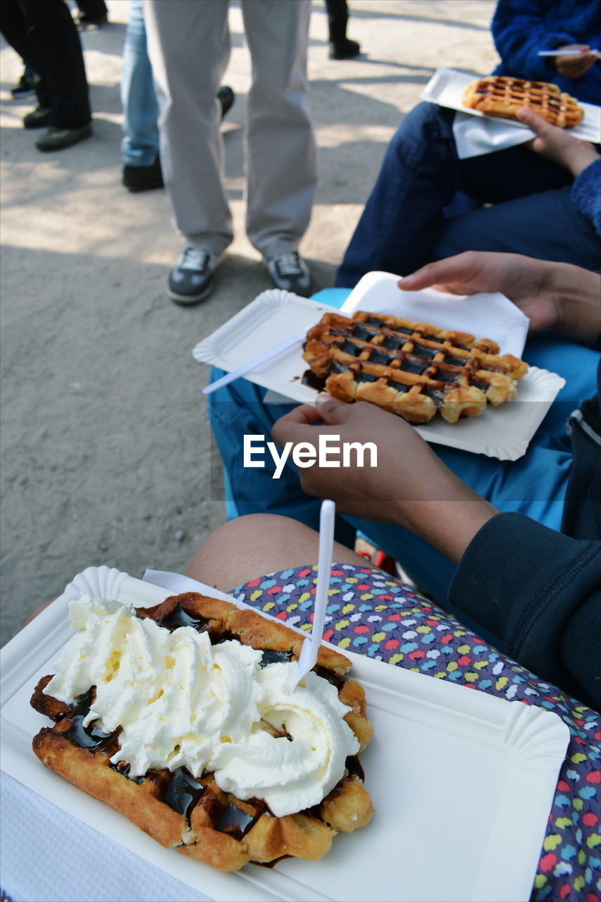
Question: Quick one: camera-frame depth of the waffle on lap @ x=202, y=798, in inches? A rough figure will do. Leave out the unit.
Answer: 15

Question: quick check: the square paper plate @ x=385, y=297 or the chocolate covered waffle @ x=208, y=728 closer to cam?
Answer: chocolate covered waffle

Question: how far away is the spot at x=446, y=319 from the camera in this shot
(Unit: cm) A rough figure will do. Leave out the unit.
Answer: 68

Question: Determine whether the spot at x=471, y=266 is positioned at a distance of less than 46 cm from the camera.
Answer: No.

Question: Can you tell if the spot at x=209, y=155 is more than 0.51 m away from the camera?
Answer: Yes.

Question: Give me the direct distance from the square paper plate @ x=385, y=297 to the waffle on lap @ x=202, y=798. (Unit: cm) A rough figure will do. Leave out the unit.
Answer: 43

